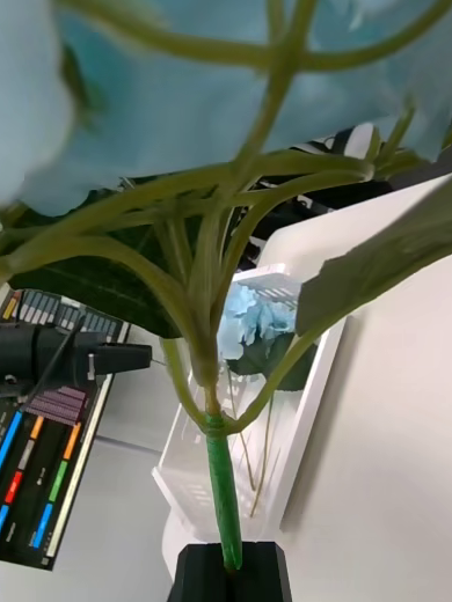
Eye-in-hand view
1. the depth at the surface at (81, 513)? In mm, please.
2159 mm.
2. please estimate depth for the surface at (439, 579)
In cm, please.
36.4 cm.
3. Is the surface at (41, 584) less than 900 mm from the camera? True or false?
False.
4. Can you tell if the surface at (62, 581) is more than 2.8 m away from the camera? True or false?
False.
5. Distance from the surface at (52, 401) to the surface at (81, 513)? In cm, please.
68.4 cm.
